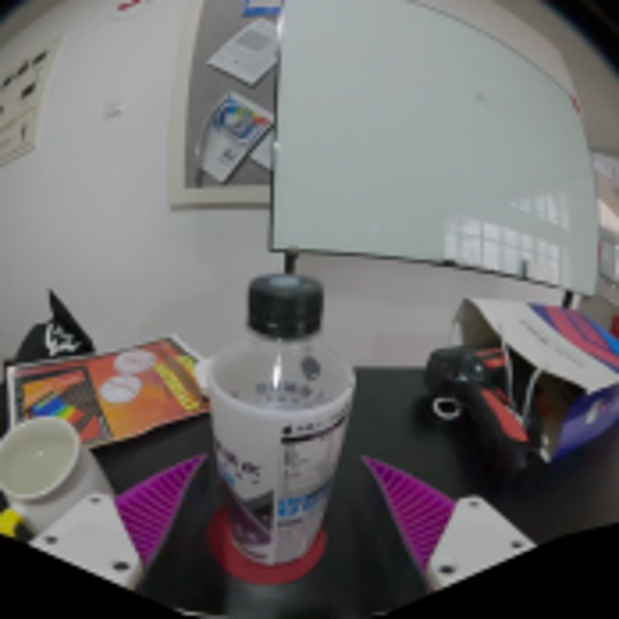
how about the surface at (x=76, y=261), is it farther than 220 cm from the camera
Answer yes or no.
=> no
